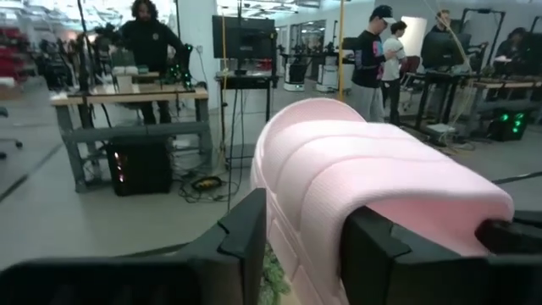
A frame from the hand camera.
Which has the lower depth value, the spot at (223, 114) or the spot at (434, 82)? The spot at (223, 114) sits closer.
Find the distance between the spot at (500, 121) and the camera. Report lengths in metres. Roughly 4.06 meters.
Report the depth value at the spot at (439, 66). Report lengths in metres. Around 4.05 meters.
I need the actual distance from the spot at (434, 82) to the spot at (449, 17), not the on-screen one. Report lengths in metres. It's about 0.95 meters.
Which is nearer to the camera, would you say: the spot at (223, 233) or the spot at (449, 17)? The spot at (223, 233) is in front.
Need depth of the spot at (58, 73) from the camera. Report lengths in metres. 4.65 meters, roughly.
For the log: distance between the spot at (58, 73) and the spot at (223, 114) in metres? About 3.74 meters, straight-line.
